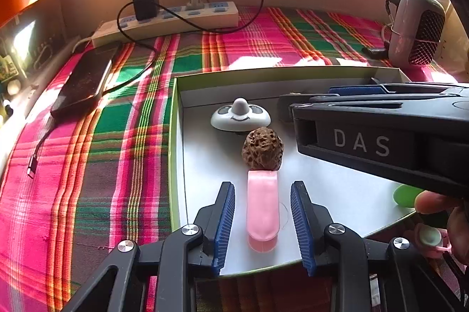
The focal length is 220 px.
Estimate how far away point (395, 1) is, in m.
0.254
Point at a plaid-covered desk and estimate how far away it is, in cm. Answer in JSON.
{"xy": [84, 160], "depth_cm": 14.3}
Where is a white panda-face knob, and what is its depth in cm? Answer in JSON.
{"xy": [240, 116], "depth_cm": 15.6}
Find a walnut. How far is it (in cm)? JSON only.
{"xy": [262, 153], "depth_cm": 13.5}
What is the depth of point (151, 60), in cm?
24.8
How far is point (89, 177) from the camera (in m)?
0.135
